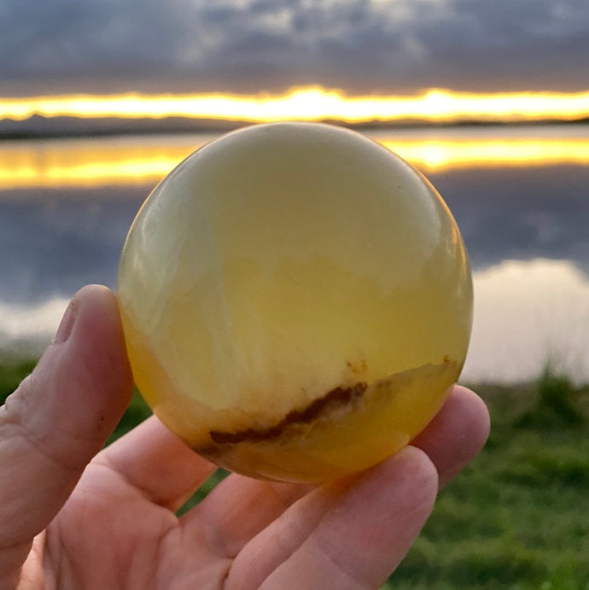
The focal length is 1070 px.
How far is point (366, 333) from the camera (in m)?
0.200
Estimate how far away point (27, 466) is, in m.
0.225
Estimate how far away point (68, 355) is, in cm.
22.1
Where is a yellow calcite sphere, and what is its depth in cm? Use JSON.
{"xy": [294, 302], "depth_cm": 19.8}
